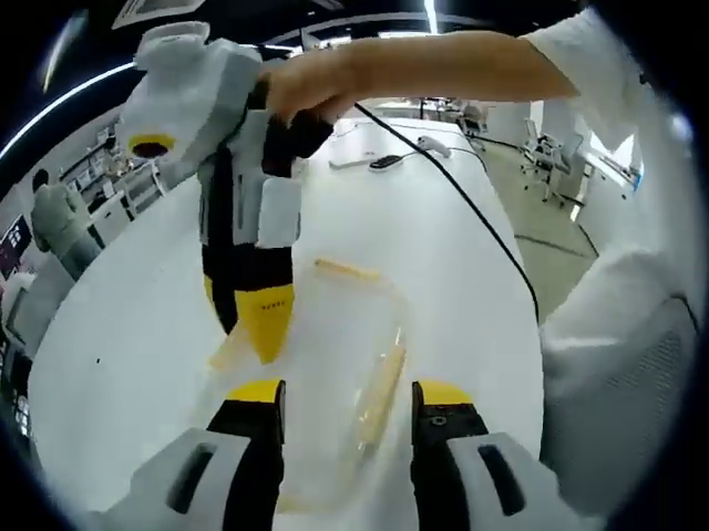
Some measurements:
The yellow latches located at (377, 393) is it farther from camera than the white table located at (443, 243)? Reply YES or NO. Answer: NO
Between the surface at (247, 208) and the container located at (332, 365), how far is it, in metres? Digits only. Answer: 0.161
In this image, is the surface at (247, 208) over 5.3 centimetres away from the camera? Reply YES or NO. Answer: YES
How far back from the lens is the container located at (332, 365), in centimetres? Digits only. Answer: 20.6
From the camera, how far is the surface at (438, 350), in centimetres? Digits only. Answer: 20.6
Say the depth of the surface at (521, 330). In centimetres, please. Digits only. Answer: 20.4
